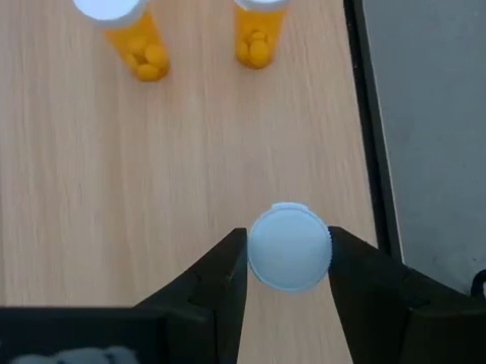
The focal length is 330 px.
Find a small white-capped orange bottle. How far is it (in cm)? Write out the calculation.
Position in the image: (253, 31)
Edge pixels: (236, 34), (278, 34)
Size in the image = 278 - 236 = 42 px
True size ≈ 2.1 cm
Distance = focal length × true size / size in the image = 330 × 2.1 / 42 = 16.5 cm
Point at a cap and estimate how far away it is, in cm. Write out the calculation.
Position in the image: (289, 237)
Edge pixels: (289, 203), (289, 290)
Size in the image = 290 - 203 = 87 px
True size ≈ 2.6 cm
Distance = focal length × true size / size in the image = 330 × 2.6 / 87 = 9.9 cm
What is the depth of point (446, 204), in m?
1.08
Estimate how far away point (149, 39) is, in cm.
15.1
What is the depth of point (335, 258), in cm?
9.3
